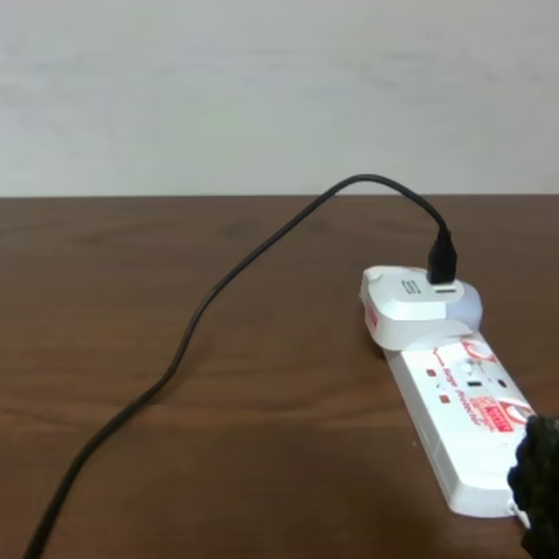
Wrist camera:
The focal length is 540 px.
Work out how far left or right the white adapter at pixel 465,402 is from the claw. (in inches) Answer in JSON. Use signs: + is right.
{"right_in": 5.0}
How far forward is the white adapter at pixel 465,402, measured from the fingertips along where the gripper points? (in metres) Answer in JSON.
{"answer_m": 0.174}
